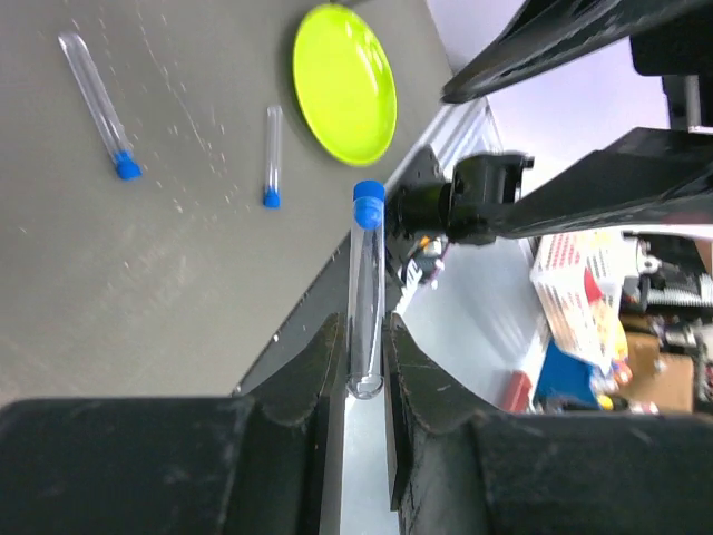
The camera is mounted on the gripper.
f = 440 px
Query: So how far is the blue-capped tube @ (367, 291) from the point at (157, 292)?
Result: Around 214 mm
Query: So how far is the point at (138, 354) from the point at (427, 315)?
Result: Around 365 mm
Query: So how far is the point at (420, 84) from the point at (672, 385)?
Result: Around 4048 mm
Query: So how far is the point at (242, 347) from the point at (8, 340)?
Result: Around 156 mm
